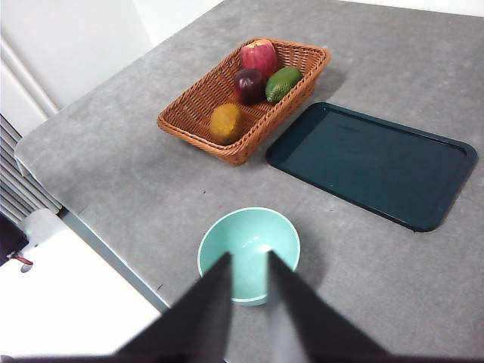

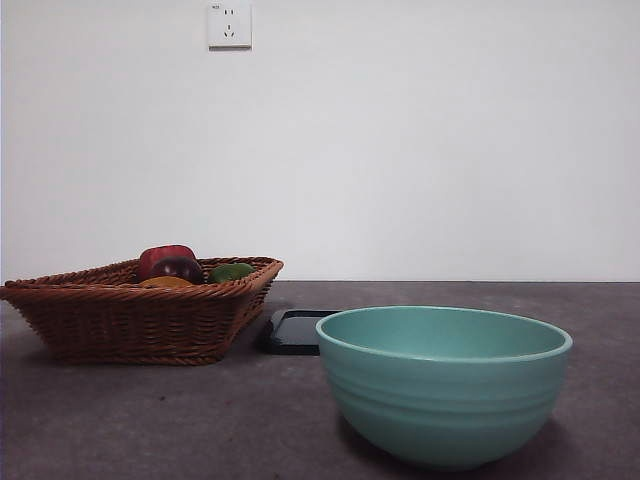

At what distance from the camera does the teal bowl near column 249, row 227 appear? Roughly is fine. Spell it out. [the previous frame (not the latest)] Four hundred thirty-nine millimetres.
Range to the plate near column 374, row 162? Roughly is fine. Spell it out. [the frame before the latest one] Four hundred ninety-six millimetres.
